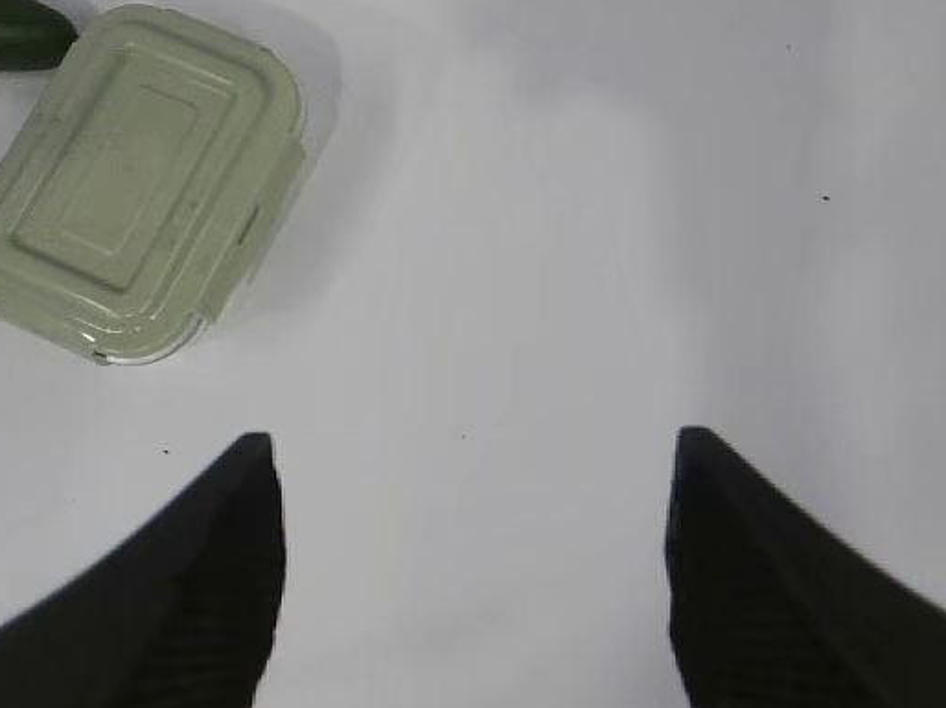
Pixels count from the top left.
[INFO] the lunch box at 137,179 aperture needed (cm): 10.8
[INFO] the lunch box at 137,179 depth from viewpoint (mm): 364
